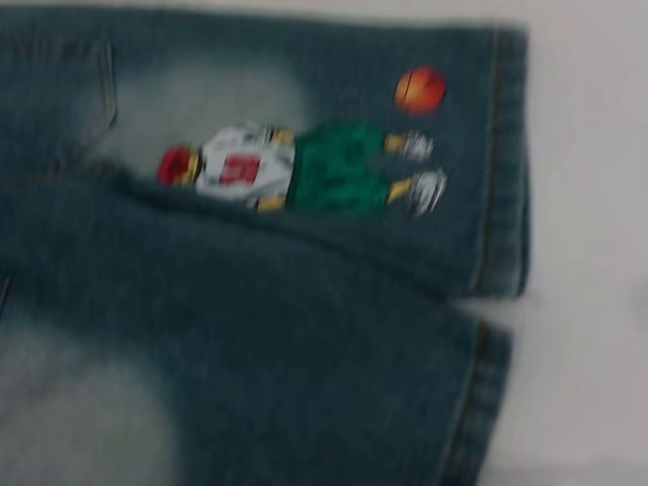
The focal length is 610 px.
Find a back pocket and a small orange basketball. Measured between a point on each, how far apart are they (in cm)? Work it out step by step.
Back pocket: pixel (57, 88), depth: about 38.0 cm
Small orange basketball: pixel (421, 86), depth: about 33.7 cm
Offset in the image plane: about 21.8 cm
Depth offset = 38.0 - 33.7 = 4.3 cm
Total distance = sqrt(offset in the image plane^2 + depth offset^2) = sqrt(21.8^2 + 4.3^2) = 22.2 cm
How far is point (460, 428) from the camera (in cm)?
25.9
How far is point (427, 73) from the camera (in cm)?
34.0
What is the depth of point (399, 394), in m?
0.268
